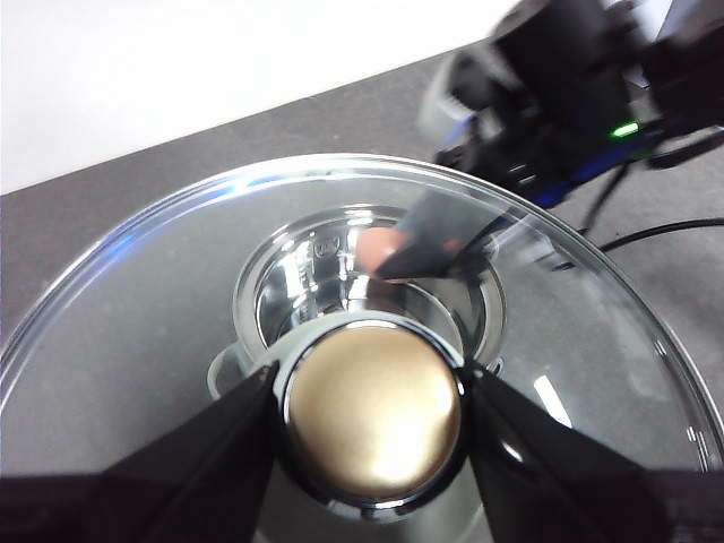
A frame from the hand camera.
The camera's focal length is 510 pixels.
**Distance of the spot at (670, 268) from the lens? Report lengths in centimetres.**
Roughly 67.8 centimetres from the viewpoint.

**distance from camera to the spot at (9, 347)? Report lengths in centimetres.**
17.9 centimetres, roughly.

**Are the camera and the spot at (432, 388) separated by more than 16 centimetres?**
no

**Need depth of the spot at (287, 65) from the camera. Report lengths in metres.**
It's 0.830 metres away.

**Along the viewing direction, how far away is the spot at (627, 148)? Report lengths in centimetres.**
The spot at (627, 148) sits about 28.8 centimetres away.

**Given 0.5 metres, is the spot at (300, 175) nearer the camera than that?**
yes

